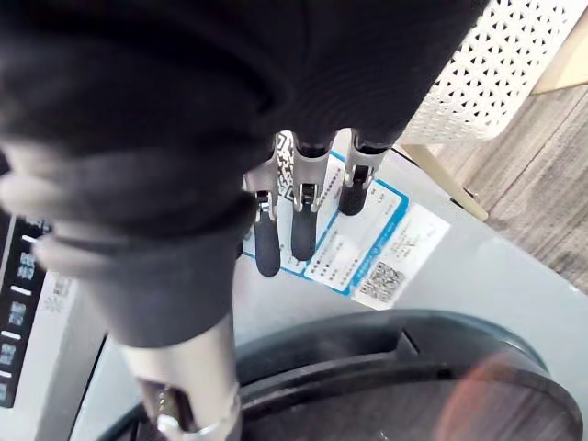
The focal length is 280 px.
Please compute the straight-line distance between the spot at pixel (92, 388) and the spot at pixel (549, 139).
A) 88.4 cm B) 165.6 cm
A) 88.4 cm
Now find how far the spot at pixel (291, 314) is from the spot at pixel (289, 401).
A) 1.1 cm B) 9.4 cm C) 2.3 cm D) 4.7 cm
D) 4.7 cm
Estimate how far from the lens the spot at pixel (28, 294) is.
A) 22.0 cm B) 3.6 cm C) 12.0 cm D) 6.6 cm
C) 12.0 cm
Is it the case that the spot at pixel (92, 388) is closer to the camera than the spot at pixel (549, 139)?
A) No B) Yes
B) Yes
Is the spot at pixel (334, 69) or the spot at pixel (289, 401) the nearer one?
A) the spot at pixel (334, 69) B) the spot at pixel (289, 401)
A) the spot at pixel (334, 69)
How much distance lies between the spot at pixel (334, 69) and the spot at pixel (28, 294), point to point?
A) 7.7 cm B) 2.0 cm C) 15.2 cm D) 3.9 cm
C) 15.2 cm
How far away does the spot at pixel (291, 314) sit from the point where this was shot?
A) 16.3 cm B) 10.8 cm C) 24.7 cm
A) 16.3 cm
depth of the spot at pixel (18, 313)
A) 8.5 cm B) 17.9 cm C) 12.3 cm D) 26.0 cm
C) 12.3 cm
